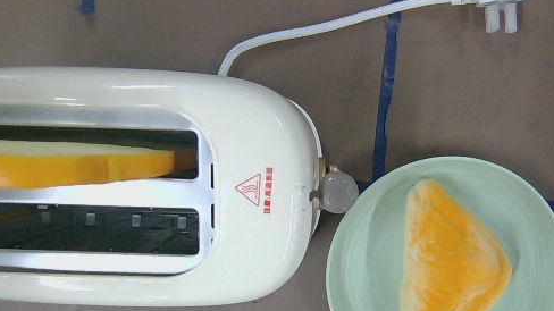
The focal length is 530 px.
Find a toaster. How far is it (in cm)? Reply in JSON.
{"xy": [217, 232], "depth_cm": 28.6}
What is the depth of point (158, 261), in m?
0.292
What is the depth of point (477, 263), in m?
0.405
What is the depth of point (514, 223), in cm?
43.8
